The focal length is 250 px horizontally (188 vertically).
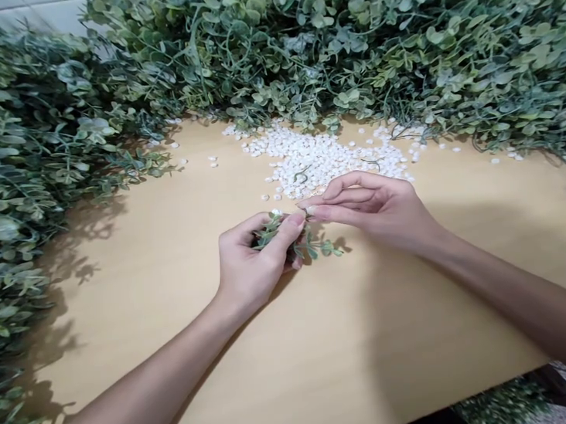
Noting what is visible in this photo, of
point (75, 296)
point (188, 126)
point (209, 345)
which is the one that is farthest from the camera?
point (188, 126)

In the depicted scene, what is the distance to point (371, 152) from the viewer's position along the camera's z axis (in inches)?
12.95

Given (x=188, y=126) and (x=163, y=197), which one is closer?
(x=163, y=197)

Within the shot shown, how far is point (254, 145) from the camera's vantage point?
1.162ft

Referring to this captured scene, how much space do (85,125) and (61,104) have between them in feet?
0.236

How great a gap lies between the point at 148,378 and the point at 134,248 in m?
0.168

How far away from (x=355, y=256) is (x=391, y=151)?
0.643 feet

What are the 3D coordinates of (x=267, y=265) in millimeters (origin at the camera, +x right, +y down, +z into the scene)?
(-11, 57, 204)

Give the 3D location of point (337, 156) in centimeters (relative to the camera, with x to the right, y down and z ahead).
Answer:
(7.5, -9.9, 32.9)

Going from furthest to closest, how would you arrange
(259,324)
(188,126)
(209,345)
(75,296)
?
(188,126) → (75,296) → (259,324) → (209,345)

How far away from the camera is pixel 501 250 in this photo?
0.260 m

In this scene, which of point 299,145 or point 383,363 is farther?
point 299,145

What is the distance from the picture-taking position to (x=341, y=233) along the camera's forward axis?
0.283 meters

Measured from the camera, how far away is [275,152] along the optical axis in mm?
345

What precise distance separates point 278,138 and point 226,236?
0.703 feet

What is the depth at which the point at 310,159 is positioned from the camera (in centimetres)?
33.0

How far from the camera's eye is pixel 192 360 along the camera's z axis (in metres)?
0.207

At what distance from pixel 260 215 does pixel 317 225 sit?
0.083 m

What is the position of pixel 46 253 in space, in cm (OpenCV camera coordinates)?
(-27.3, 6.4, 31.7)

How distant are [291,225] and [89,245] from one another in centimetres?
25.4

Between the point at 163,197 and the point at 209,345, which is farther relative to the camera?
the point at 163,197

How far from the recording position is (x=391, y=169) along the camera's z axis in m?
0.312

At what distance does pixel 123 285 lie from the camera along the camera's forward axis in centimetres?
28.7
